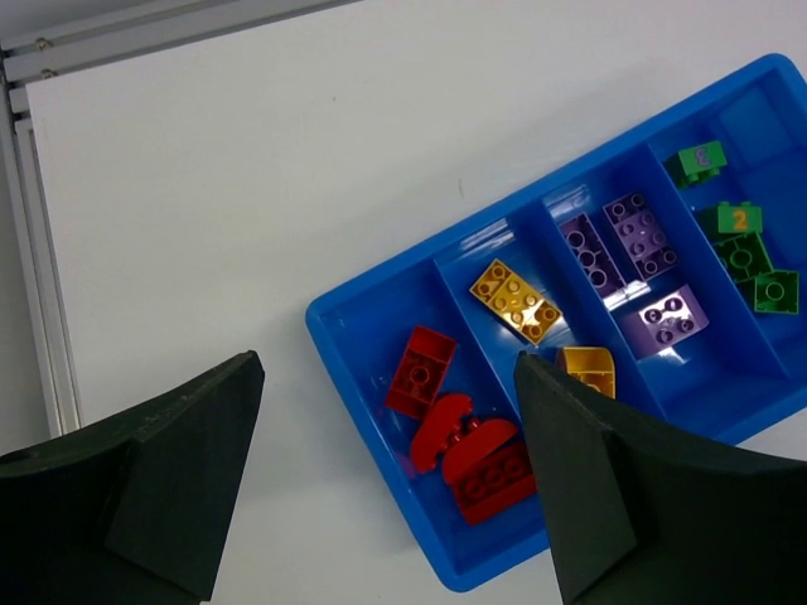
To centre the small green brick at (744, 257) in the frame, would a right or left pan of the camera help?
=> right
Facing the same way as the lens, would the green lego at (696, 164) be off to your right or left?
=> right
